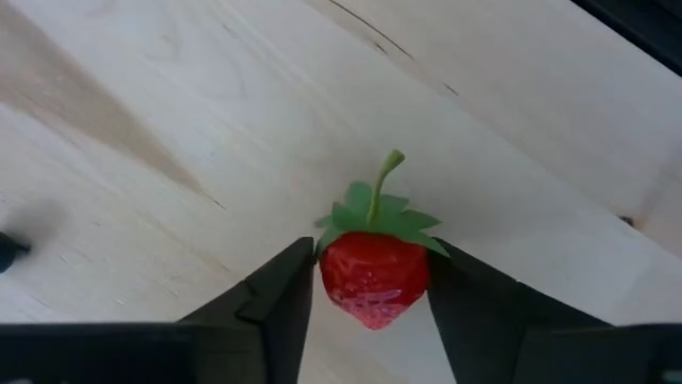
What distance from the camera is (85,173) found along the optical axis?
0.408 ft

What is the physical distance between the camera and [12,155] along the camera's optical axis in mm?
122

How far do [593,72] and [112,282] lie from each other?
201 mm

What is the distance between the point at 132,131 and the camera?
0.125 metres

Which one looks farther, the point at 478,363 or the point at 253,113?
the point at 253,113

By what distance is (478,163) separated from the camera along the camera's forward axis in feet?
0.439

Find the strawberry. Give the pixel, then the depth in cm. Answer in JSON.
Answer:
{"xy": [372, 274], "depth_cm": 9.1}

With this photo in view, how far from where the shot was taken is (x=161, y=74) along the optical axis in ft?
0.407

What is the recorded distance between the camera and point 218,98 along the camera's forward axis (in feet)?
0.413

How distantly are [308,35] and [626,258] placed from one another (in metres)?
0.154

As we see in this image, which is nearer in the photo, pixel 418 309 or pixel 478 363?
pixel 478 363

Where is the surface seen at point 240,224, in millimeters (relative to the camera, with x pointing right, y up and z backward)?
(-39, -11, -129)

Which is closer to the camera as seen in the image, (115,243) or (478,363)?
(478,363)

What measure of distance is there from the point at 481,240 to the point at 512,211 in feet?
0.055

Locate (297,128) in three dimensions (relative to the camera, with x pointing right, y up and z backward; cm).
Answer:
(-1.7, 2.5, -12.8)

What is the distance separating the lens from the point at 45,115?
122 millimetres

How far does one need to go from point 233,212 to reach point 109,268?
0.166 feet

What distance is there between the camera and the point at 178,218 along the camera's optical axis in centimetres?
12.8
